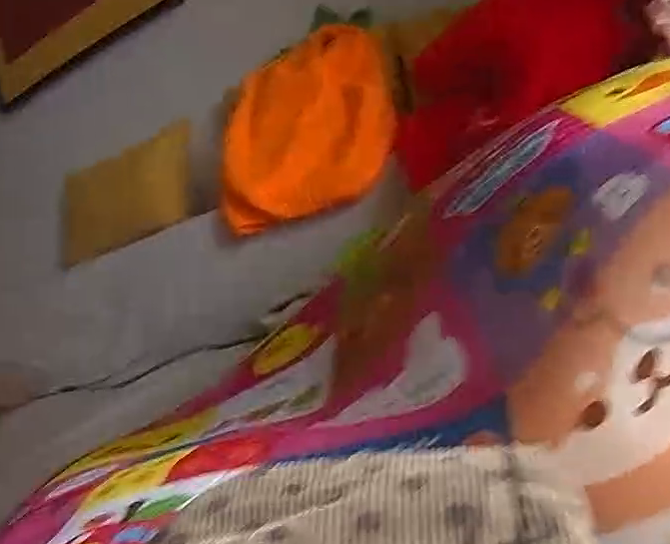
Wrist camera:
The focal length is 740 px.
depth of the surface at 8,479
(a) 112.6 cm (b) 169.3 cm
a

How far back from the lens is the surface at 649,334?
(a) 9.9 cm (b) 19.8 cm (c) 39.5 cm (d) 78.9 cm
c

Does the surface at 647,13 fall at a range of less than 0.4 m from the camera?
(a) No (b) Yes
a

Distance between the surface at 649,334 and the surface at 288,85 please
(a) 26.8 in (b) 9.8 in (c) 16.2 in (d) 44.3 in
d

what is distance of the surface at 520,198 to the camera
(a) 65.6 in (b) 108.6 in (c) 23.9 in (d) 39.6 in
c

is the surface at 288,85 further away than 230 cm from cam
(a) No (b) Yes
a

